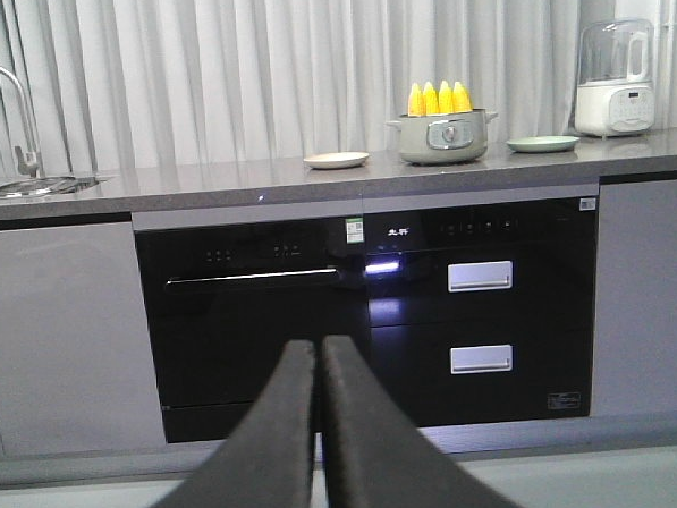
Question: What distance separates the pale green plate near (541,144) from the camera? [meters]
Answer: 1.582 m.

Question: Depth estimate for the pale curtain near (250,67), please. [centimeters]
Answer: 189.7 cm.

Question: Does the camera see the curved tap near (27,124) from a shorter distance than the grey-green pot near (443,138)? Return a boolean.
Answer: False

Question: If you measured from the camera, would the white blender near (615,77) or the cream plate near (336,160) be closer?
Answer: The cream plate.

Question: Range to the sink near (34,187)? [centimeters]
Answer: 162.6 cm.

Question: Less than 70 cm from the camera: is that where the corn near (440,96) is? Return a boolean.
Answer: False

